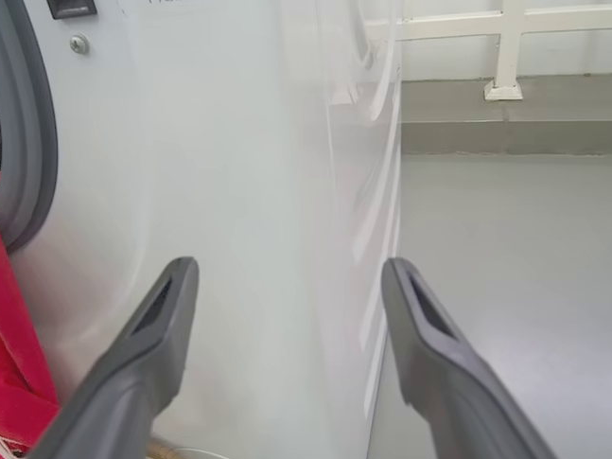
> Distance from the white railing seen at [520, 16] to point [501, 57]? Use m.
About 0.082 m.
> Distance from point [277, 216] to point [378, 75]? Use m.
About 0.247 m.
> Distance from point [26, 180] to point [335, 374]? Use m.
About 0.215 m.
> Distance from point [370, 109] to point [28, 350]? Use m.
About 0.299 m.
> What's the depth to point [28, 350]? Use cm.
29.9 cm, roughly.
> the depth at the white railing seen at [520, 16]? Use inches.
36.7 in.
